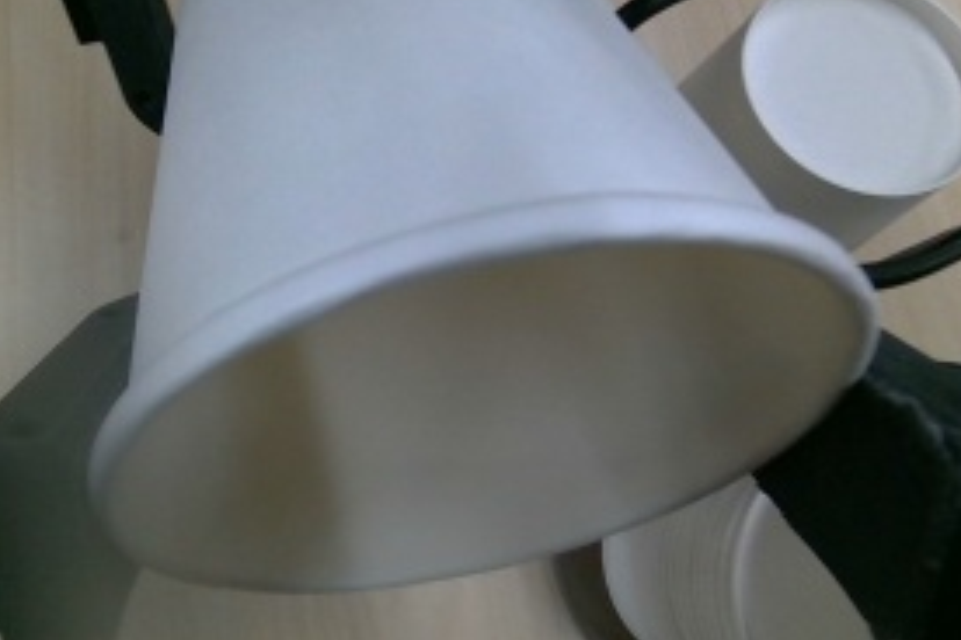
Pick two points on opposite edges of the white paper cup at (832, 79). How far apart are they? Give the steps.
Real size ~ 5.3 cm
Edges: (762, 6), (936, 187)
Size in pixels = sqrt((936 - 762)**2 + (187 - 6)**2) = 251 px
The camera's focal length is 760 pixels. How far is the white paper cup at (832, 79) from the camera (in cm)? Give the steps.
Depth = focal length * real size / size in pixels = 760 * 5.3 / 251 = 16.0 cm
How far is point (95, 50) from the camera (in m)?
0.32
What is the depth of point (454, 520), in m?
0.10
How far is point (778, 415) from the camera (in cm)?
7.8
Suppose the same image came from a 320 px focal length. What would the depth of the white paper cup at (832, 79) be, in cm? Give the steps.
Depth = focal length * real size / size in pixels = 320 * 5.3 / 251 = 6.8 cm
